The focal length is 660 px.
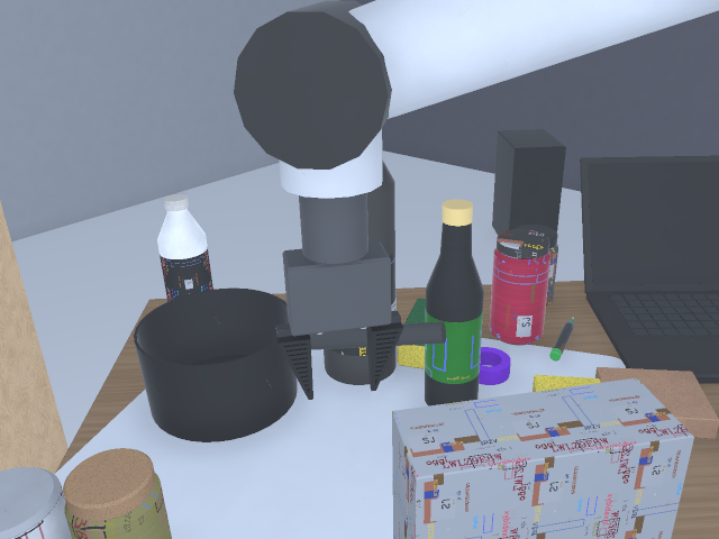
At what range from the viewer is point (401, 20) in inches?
15.27

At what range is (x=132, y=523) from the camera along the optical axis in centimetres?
46.7

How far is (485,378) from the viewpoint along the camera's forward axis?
763 millimetres

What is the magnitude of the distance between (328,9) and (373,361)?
0.877ft

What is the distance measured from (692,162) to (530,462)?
76.1 cm

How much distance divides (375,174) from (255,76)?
0.338 feet

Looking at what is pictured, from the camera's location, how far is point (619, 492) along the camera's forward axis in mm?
377

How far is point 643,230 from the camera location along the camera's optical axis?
3.112 feet

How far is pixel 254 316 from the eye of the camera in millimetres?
808

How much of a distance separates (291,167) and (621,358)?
543 mm

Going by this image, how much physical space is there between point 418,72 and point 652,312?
63.0 cm

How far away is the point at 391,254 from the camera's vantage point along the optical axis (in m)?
0.73

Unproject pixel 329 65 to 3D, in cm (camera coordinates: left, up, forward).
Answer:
(1.7, 11.8, 38.5)

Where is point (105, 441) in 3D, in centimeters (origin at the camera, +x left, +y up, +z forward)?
(26.6, -18.0, 69.7)

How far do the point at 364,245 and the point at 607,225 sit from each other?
59.4cm

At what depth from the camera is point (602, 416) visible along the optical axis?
0.39 metres

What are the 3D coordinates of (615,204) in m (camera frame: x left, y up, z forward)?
(-0.370, 0.094, 0.954)

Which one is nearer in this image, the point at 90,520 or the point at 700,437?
the point at 90,520

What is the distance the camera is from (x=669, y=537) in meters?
0.40
